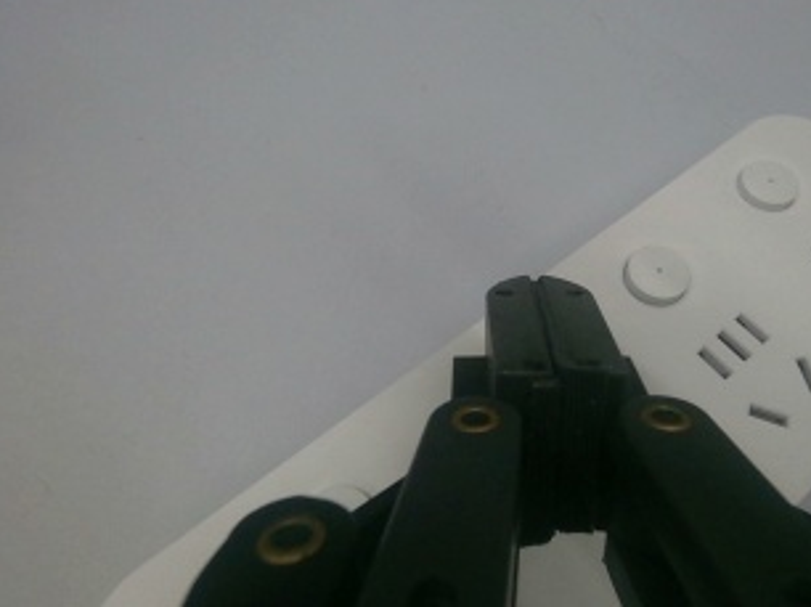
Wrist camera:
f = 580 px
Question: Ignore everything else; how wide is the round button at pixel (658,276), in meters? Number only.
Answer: 0.015

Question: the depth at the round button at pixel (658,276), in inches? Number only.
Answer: 5.0

